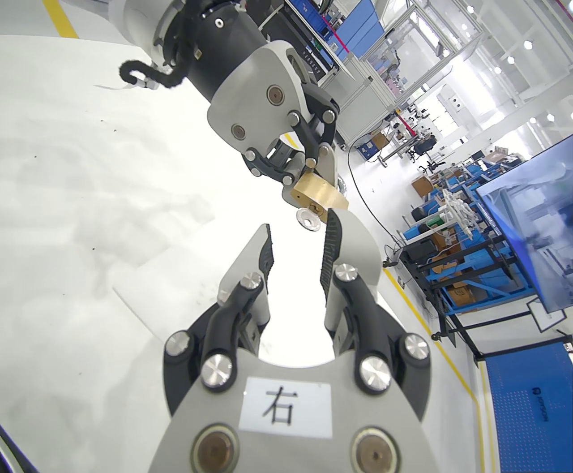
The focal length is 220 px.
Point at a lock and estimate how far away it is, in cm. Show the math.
Location: (319, 194)
Opposite edges: (311, 210), (330, 184)
Size in the image = √((330 - 311)² + (210 - 184)²) = 32 px
Physical size ≈ 2.4 cm
Depth = focal length · physical size / size in the image = 220 · 2.4 / 32 = 16.5 cm
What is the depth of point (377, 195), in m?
3.314
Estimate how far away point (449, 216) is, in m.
3.137
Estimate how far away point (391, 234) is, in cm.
287.6
